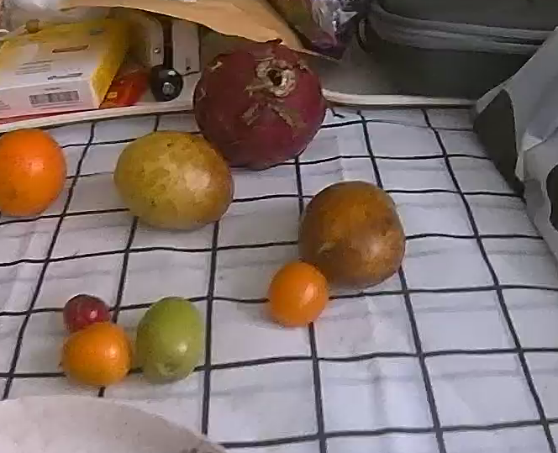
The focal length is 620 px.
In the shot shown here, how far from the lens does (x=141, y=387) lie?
0.846 ft

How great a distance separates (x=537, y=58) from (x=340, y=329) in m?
0.220

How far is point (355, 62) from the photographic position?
463 mm

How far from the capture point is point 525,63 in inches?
15.08

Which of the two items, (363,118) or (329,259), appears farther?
(363,118)

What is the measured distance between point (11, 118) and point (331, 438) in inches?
13.87

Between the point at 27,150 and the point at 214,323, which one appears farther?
the point at 27,150

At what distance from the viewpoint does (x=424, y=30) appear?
0.388m

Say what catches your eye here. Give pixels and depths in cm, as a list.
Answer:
- big dark red pomegranate-like fruit [259, 102]: 34.2 cm
- brown oval fruit [353, 235]: 27.6 cm
- round white plate [18, 446]: 21.2 cm
- green oval fruit [168, 339]: 25.0 cm
- yellow-green mango-shaped fruit [174, 180]: 30.9 cm
- tiny red fruit [86, 310]: 27.4 cm

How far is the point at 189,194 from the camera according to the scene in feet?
1.020

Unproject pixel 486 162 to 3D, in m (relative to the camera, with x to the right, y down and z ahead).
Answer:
(0.130, -0.043, 0.383)

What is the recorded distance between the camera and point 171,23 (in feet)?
1.526

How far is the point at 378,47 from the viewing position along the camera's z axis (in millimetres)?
421

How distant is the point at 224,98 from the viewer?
1.138 ft

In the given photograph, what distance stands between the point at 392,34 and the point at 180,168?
180 millimetres

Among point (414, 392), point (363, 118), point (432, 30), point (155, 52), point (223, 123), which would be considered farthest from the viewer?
point (155, 52)

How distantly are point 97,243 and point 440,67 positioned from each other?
9.42 inches

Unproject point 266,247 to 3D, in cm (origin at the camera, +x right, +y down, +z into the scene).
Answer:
(-0.6, 1.1, 32.5)
